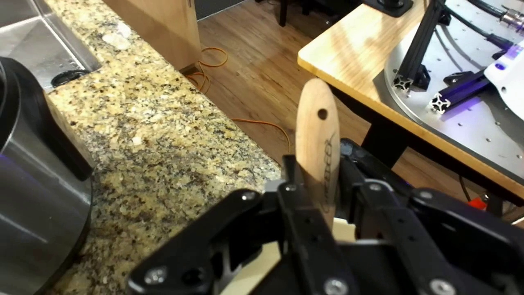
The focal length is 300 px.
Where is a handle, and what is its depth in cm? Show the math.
Position in the image: (317, 142)
Edge pixels: (295, 153), (339, 153)
Apparent size = 339 - 295 = 44 px
Actual size ≈ 2.2 cm
Distance from the camera = focal length × actual size / apparent size = 300 × 2.2 / 44 = 15.0 cm
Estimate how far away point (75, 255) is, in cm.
33.0
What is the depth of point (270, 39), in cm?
200.6
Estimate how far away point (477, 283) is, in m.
0.079
